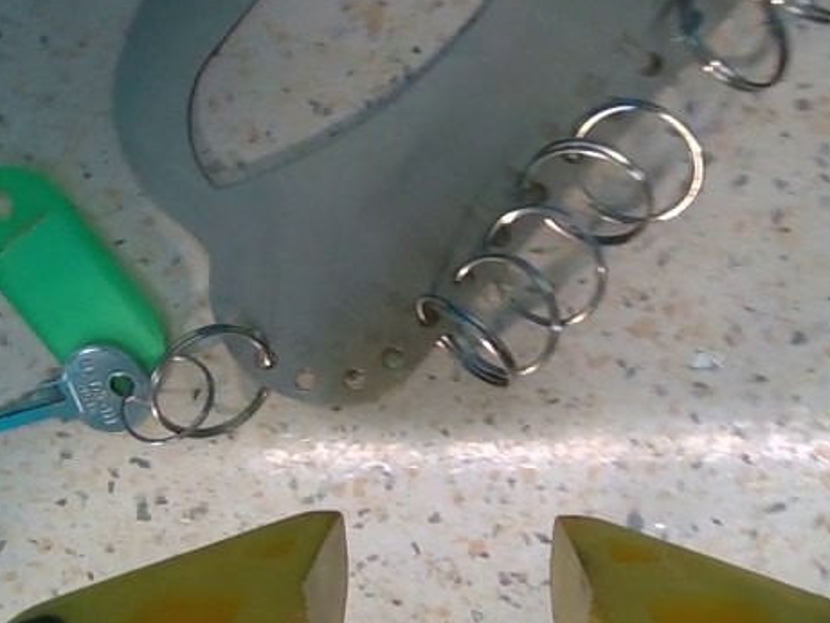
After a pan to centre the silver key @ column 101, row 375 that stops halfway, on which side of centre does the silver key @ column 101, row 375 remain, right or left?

left

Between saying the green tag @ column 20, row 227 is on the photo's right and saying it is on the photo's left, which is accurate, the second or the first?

the second

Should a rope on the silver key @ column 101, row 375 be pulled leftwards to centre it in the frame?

no

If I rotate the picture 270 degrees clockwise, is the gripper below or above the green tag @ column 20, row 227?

above

